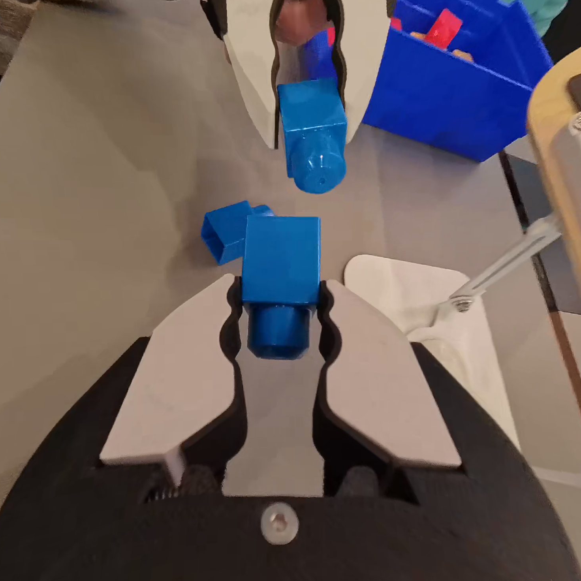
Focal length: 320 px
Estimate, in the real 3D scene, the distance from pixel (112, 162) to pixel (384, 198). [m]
0.272 m

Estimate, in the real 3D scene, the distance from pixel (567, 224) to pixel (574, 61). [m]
0.109 m

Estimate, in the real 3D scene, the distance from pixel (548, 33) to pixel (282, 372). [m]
1.511 m

